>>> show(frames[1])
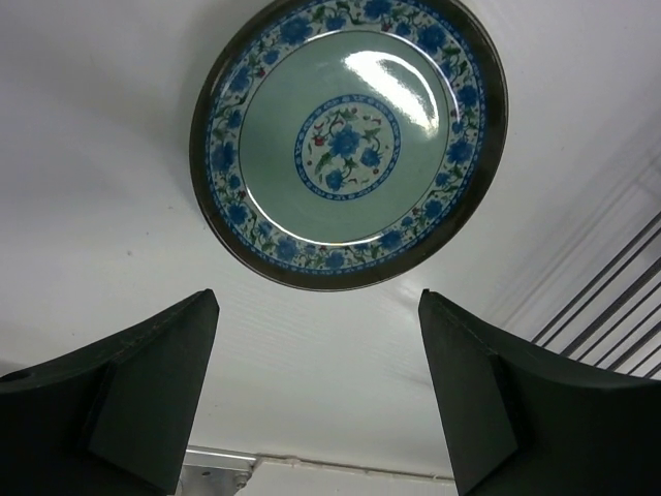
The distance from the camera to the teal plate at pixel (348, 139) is 7.6 in.
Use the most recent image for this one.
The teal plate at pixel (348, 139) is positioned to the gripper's right.
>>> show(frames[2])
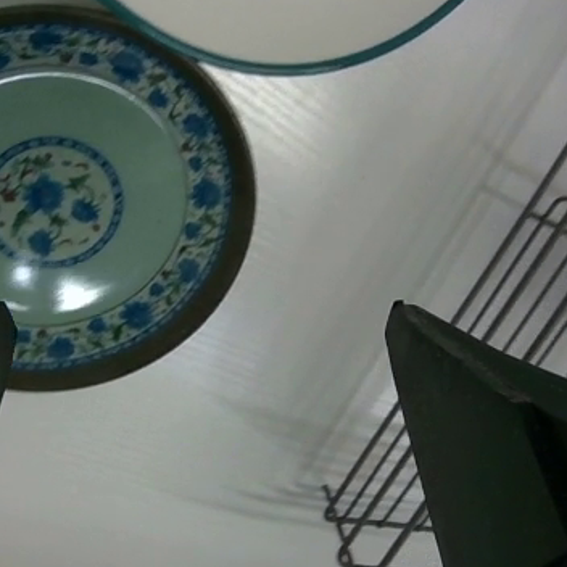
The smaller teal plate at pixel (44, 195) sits 4.5 in from the gripper's fingertips.
